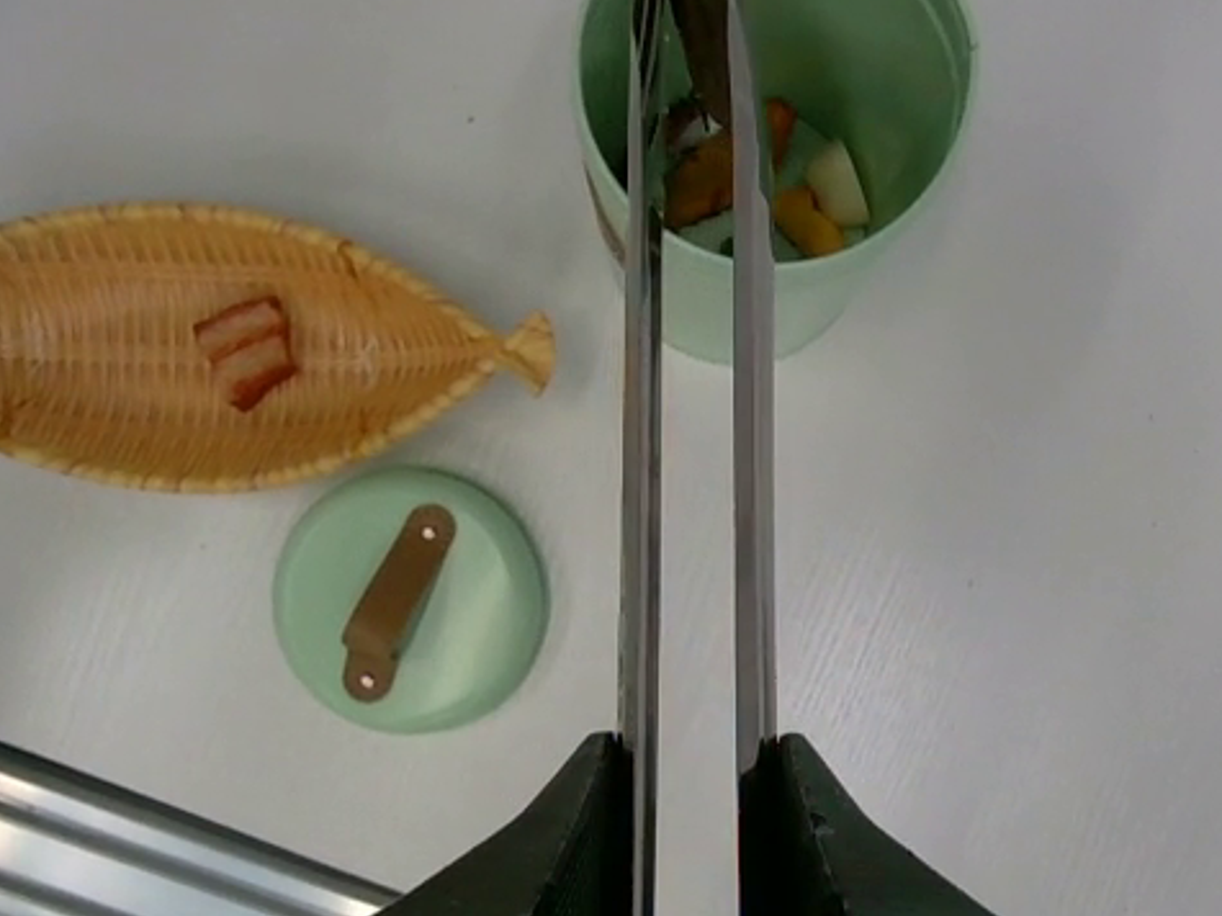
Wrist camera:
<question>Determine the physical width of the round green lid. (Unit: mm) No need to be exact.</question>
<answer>around 107 mm</answer>
